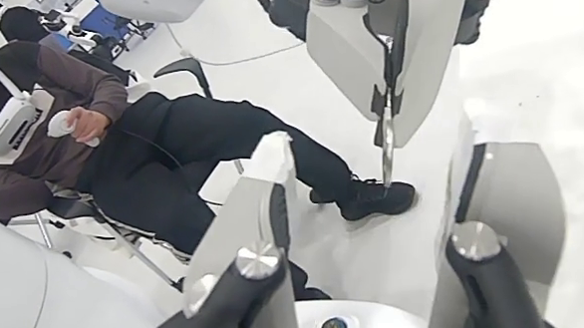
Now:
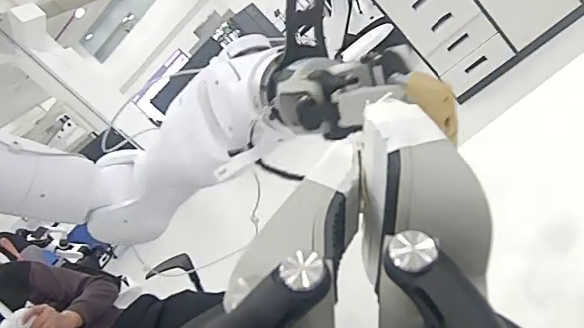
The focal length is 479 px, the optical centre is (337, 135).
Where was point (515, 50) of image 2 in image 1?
out of view
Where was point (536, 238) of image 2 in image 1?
out of view
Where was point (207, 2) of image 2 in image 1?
out of view
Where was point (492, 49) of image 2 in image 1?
out of view
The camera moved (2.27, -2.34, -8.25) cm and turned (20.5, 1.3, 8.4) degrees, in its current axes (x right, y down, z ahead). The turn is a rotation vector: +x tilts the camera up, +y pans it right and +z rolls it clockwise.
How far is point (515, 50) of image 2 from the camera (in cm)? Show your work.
In image 1: out of view, so can't triangulate
Depth by eye ≈ 242.8 cm
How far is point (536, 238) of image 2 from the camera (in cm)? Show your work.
In image 1: out of view, so can't triangulate
Depth by eye ≈ 44.7 cm
